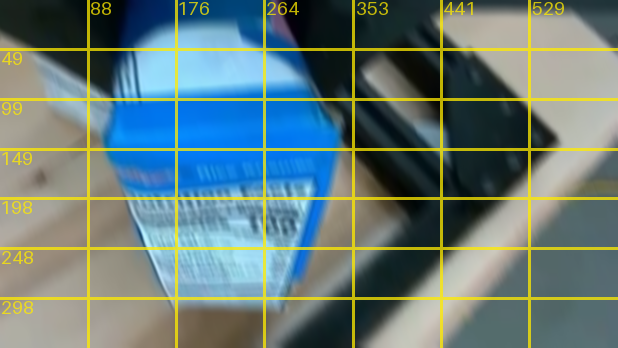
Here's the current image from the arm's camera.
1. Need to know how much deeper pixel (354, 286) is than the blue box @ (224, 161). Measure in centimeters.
11.5
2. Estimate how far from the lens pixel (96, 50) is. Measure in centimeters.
6.7
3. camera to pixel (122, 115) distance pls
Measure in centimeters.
6.5
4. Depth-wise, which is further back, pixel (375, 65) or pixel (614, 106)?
pixel (614, 106)
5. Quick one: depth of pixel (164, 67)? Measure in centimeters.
6.6
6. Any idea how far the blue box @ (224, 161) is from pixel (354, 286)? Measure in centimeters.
12.6
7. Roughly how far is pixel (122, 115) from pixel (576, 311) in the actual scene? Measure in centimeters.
131.5
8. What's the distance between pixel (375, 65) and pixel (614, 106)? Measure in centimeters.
14.3
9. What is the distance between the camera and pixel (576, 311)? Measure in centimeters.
116.6
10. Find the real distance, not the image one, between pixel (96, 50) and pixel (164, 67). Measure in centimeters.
1.1
